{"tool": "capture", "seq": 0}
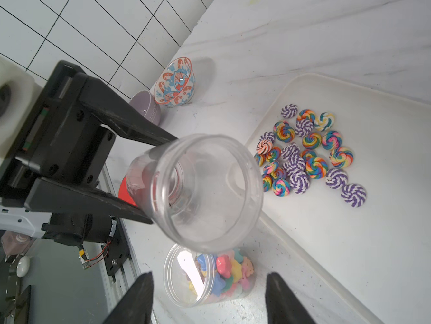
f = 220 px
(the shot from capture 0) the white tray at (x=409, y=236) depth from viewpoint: 236mm
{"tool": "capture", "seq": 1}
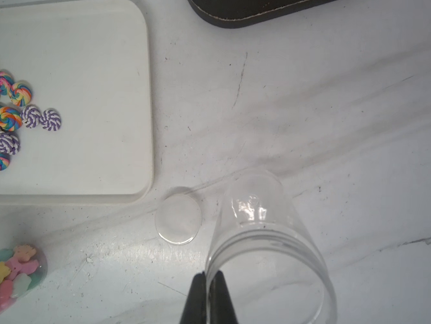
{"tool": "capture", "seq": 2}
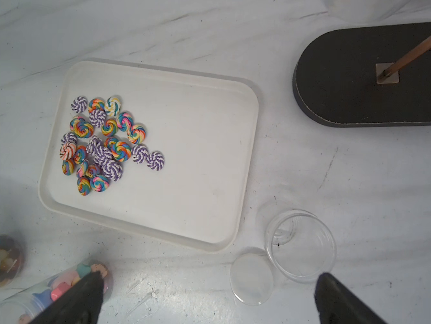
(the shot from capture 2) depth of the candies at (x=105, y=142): 320mm
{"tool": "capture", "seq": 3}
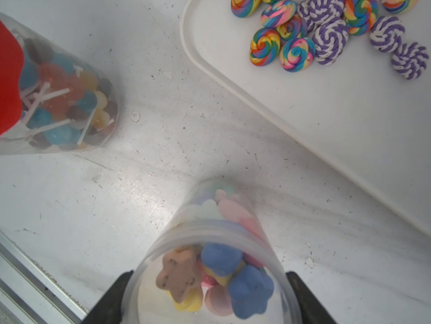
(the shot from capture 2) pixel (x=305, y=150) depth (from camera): 296mm
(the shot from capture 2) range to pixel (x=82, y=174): 307mm
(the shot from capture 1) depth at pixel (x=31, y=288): 271mm
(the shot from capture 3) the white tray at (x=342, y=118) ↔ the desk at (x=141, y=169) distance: 184mm
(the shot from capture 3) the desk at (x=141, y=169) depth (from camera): 205mm
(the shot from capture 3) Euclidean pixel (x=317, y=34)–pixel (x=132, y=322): 210mm
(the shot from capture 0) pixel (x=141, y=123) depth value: 157mm
